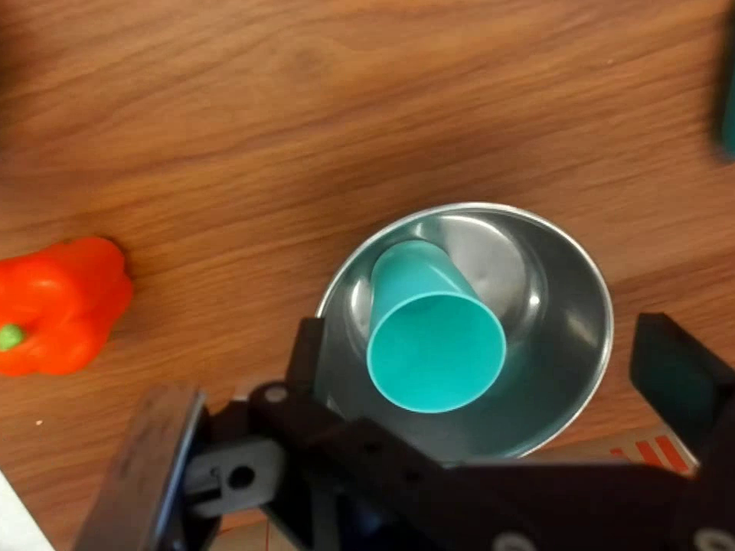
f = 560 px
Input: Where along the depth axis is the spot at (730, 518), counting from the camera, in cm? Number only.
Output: 7.8
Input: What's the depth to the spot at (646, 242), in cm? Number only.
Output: 25.9
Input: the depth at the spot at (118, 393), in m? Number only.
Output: 0.285
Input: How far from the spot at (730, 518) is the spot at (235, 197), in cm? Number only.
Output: 21.4
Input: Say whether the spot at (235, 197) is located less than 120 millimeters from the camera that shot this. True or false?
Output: False
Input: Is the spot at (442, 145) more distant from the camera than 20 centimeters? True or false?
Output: True
